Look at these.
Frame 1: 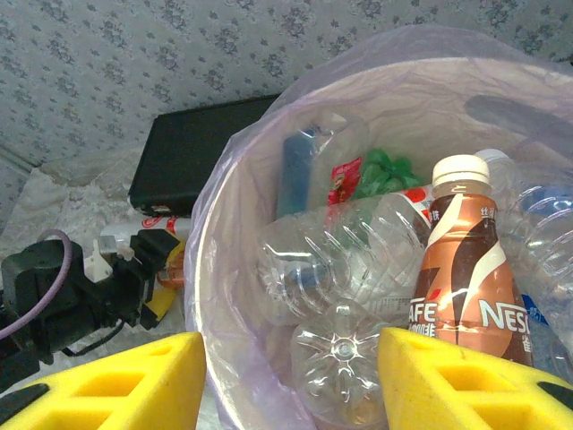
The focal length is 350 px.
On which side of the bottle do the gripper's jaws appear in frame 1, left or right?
left
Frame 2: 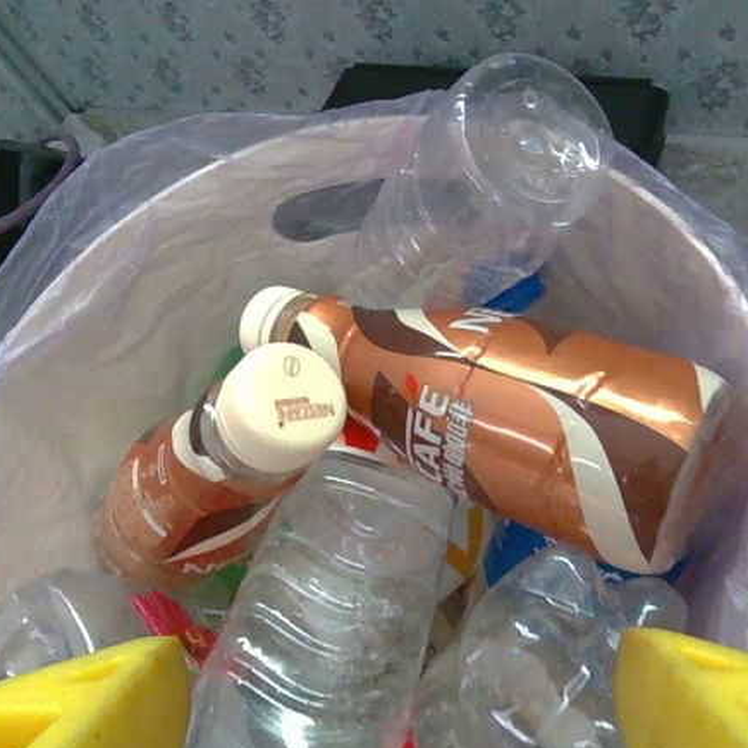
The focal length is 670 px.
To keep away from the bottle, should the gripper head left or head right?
right
